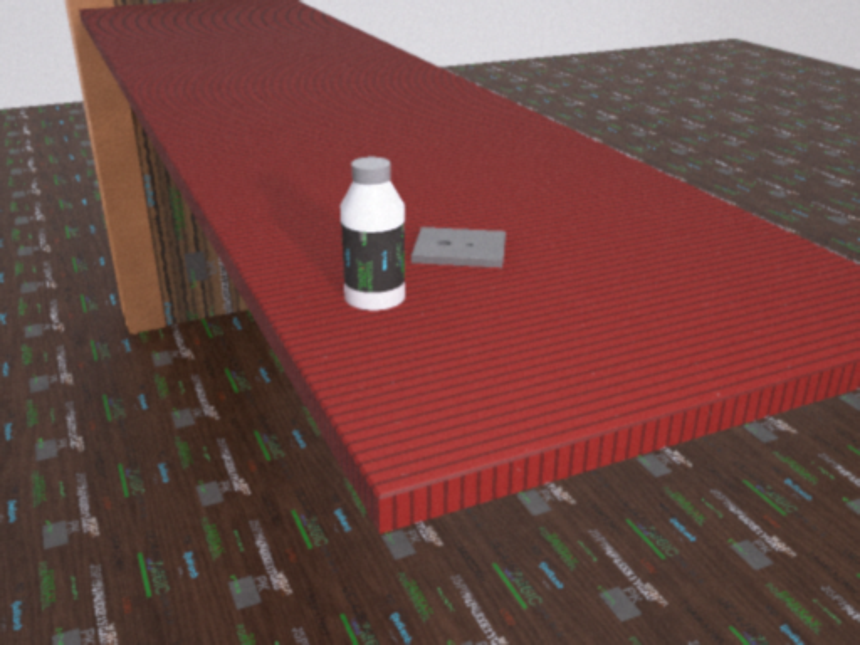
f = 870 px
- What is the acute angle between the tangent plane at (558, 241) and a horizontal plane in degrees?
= 0
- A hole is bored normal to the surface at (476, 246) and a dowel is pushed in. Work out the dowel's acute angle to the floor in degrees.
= 89
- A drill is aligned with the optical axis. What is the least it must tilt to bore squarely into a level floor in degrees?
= 62
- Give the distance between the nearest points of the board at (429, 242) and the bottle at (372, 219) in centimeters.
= 4.8
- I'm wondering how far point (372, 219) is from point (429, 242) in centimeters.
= 14.7
